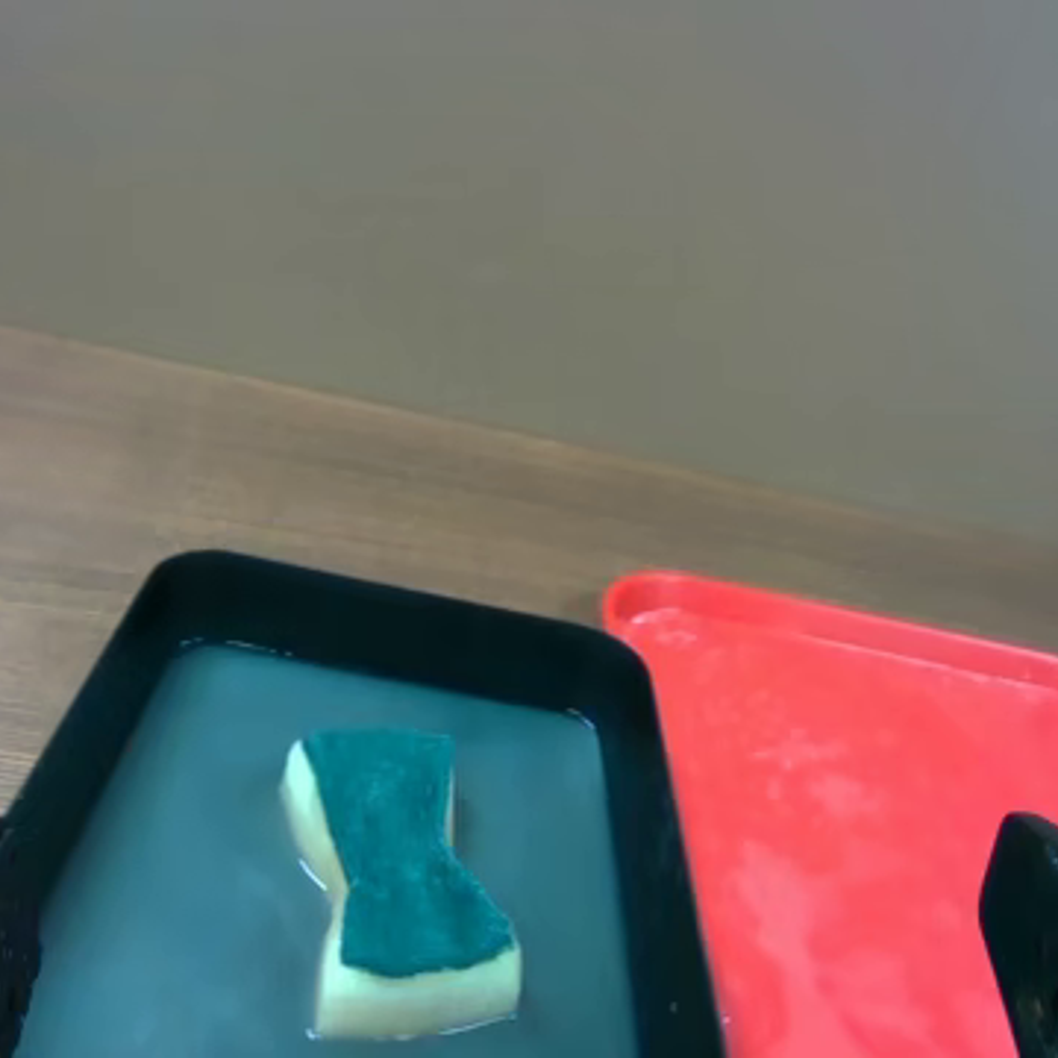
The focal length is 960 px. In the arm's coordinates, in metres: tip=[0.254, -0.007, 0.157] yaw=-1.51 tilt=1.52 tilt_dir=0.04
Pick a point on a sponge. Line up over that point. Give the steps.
Sponge: at (421, 968)
Where the gripper would land: below the picture
Gap right in the picture ≈ 0.013 m
Gap up in the picture ≈ 0.089 m
Picture right, in the arm's axes = (cos(yaw), sin(yaw)) = (cos(-1.51), sin(-1.51)) = (0.061, -0.998)
Picture up, in the arm's axes = (-sin(yaw), cos(yaw)) = (0.998, 0.061)
Move = gap right · picture right + gap up · picture up = 0.013 · (0.061, -0.998) + 0.089 · (0.998, 0.061) = (0.090, -0.008) m
New position = tip + move = (0.254, -0.007) + (0.090, -0.008) = (0.344, -0.015) m
Length of the move = √(0.090² + (-0.008)²) = 0.090 m
Lined up already (within 0.02 m)? 0.090 ≥ 0.02, so no
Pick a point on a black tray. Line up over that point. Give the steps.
Black tray: at (224, 601)
Where the gripper would land: below the picture
Gap right in the picture ≈ -0.074 m
Gap up in the picture ≈ 0.236 m
Picture right, in the arm's axes = (cos(yaw), sin(yaw)) = (cos(-1.51), sin(-1.51)) = (0.061, -0.998)
Picture up, in the arm's axes = (-sin(yaw), cos(yaw)) = (0.998, 0.061)
Move = gap right · picture right + gap up · picture up = -0.074 · (0.061, -0.998) + 0.236 · (0.998, 0.061) = (0.231, 0.088) m
New position = tip + move = (0.254, -0.007) + (0.231, 0.088) = (0.485, 0.081) m
Length of the move = √(0.231² + 0.088²) = 0.247 m
Lined up already (within 0.02 m)? 0.247 ≥ 0.02, so no
